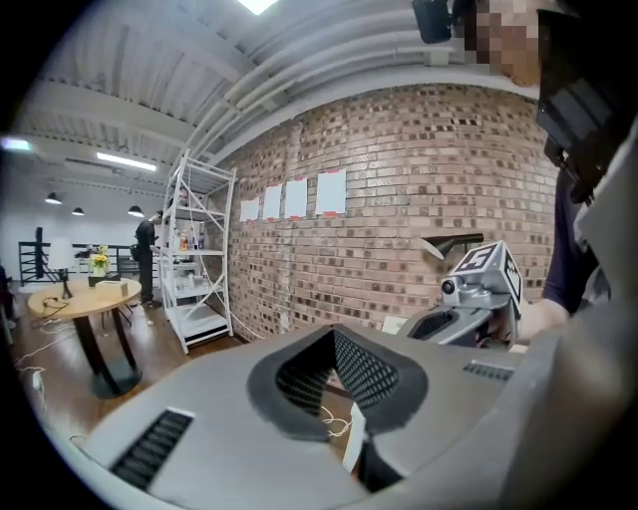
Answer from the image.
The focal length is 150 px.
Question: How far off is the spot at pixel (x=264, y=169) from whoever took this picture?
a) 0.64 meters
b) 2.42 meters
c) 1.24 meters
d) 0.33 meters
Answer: c) 1.24 meters

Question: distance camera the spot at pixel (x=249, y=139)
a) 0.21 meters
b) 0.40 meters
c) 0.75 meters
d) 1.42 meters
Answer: d) 1.42 meters

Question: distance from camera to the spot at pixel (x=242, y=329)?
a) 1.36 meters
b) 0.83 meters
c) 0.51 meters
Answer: a) 1.36 meters

